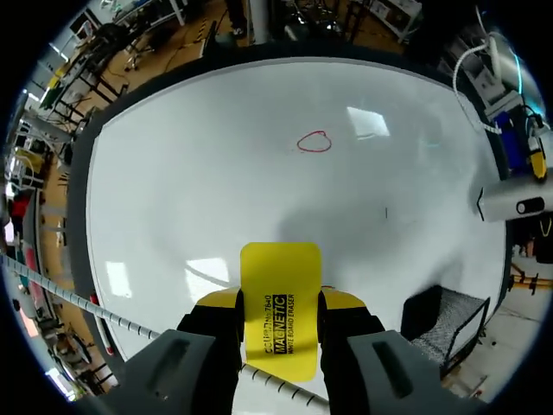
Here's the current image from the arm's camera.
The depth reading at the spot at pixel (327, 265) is 17.3 cm.
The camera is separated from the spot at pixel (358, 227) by 17.7 cm.
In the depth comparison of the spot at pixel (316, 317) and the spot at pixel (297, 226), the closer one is the spot at pixel (316, 317).
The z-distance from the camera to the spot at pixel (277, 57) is 20.0 cm.
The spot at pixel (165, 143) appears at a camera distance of 18.7 cm.
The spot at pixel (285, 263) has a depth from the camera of 10.2 cm.
